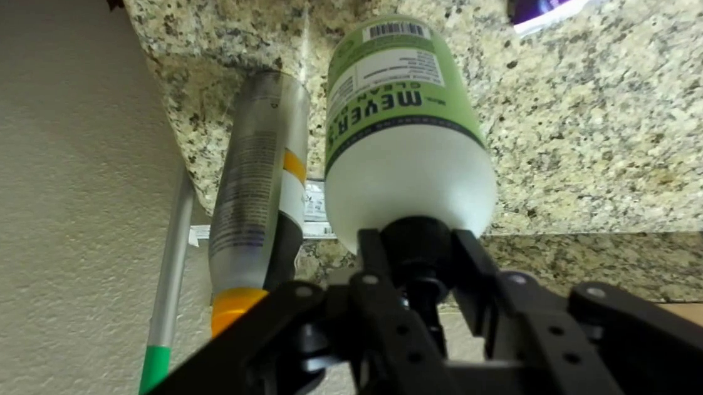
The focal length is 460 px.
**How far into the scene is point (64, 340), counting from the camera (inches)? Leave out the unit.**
16.4

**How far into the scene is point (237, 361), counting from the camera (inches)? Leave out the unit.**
3.6

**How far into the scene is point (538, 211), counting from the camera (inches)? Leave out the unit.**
17.1

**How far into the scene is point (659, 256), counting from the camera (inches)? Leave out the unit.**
17.9

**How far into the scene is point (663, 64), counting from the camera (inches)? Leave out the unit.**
12.7

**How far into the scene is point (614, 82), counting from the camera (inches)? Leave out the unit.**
13.1

